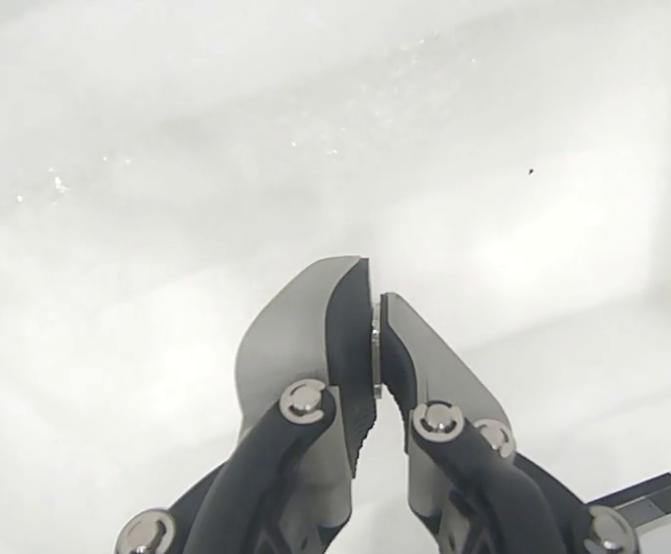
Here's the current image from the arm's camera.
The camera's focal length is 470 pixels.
Query: Taking depth into account, what's the distance between the spot at (326, 357) and the key at pixel (377, 357)? A rough figure will do.
Result: 24 mm or so.
Query: What distance separates the key at pixel (377, 357) from the camera? A rough figure will do.
Result: 123 mm.
Query: Compute the depth of the spot at (28, 374) in camera coordinates. A rough figure will do.
Result: Roughly 161 mm.
Query: How far is the spot at (262, 482) from the white foam tray at pixel (441, 49)? A rough figure will do.
Result: Roughly 106 mm.
Query: What's the camera's distance to the white foam tray at pixel (441, 49)? A rough figure will do.
Result: That's 115 mm.
Query: How far is the spot at (431, 435) from me, looking through this camera? A rough figure will do.
Result: Maybe 83 mm.
Query: Can you tell how far the spot at (65, 268) is from the camera? A rough figure will do.
Result: Approximately 138 mm.
Query: The spot at (326, 357) is how far from the camera? A rough figure will do.
Result: The camera is 103 mm from the spot at (326, 357).
